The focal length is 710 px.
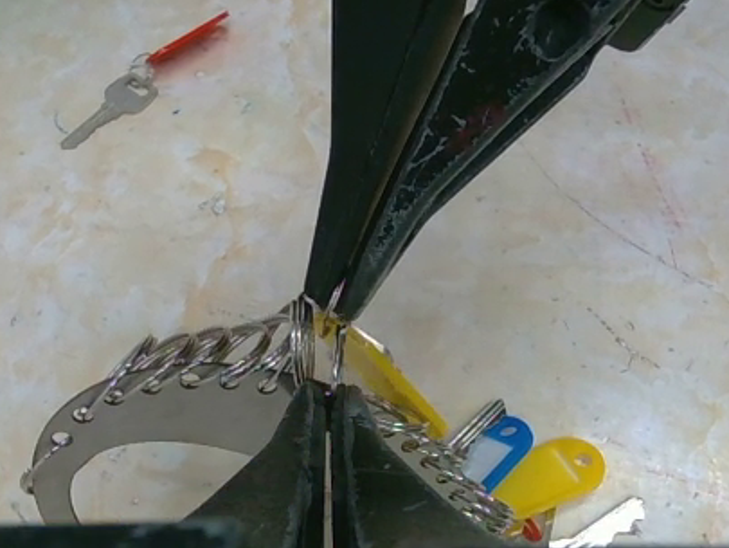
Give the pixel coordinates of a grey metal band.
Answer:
[114,419]

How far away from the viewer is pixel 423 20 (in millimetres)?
108

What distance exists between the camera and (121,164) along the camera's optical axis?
319mm

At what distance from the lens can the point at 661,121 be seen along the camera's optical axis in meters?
0.310

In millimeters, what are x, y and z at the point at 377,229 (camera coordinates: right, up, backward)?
(2, 8, -133)

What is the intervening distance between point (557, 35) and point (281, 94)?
248 millimetres

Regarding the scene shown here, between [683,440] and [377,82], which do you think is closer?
[377,82]

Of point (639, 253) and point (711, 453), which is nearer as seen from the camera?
point (711, 453)

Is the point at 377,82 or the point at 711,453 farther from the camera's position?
the point at 711,453

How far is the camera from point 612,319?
26.2cm

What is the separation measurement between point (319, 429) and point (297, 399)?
0.019 m

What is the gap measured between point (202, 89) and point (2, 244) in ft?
0.386

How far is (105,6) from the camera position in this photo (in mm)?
381

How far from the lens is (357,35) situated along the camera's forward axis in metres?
0.113

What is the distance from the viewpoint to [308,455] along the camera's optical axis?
0.107 m

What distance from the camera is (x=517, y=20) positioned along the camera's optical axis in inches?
3.97

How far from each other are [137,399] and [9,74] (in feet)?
0.911

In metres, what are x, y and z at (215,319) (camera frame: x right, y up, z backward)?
(-0.059, -0.018, -0.274)
